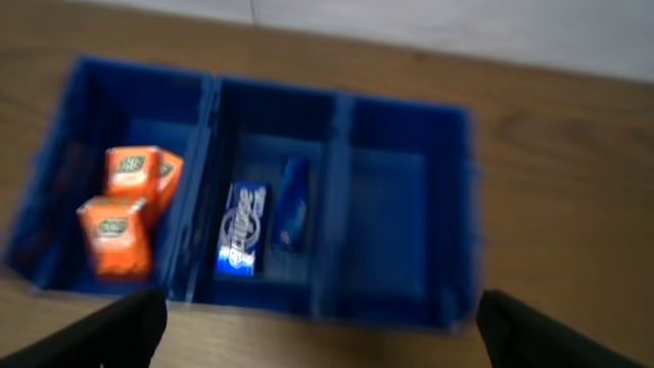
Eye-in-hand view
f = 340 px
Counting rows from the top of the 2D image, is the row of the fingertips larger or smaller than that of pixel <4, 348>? smaller
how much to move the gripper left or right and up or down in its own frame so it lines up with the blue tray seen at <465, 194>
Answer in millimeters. right: 98 / down: 44
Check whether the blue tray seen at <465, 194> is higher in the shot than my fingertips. yes
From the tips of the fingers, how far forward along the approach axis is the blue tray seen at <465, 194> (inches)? 5.4
